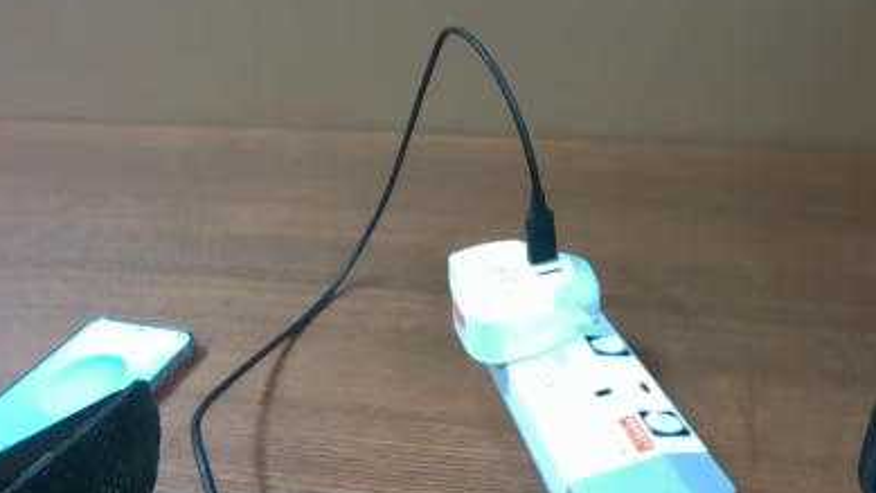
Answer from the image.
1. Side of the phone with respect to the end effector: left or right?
Left
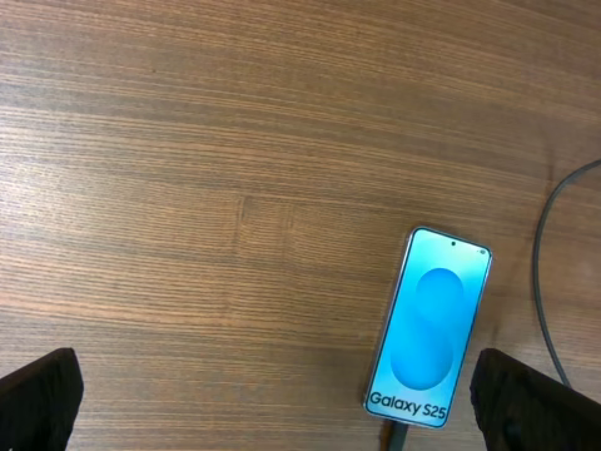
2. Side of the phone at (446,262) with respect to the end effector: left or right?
Right
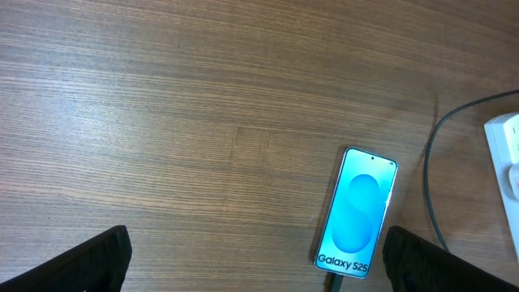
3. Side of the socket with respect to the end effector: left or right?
Right
